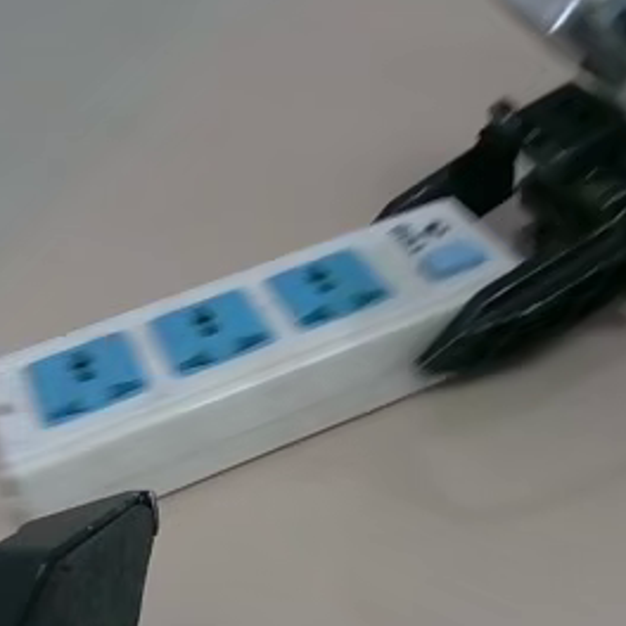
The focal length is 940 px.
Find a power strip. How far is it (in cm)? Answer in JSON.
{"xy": [193, 385], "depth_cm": 28.1}
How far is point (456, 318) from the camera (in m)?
0.294
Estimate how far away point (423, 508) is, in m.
0.284
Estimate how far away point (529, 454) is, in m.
0.297
